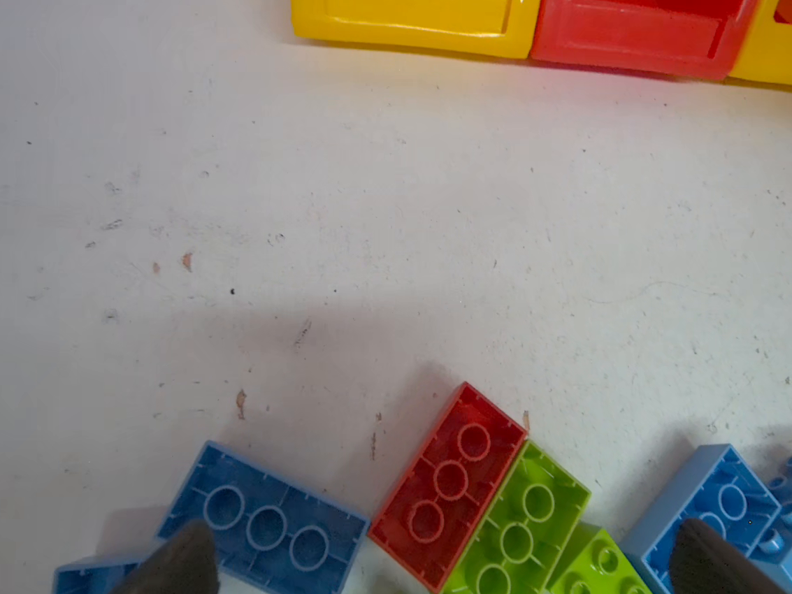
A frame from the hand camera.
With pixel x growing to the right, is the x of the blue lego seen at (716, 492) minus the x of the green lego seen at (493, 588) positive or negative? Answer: positive
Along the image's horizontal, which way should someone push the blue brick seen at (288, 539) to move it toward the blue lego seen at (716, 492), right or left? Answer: right
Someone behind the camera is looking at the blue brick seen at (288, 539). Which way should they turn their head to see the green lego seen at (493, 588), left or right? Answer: right
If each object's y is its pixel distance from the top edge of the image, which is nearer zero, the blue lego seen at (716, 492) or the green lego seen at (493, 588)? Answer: the blue lego
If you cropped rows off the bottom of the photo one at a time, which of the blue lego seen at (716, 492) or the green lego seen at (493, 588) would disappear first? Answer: the green lego
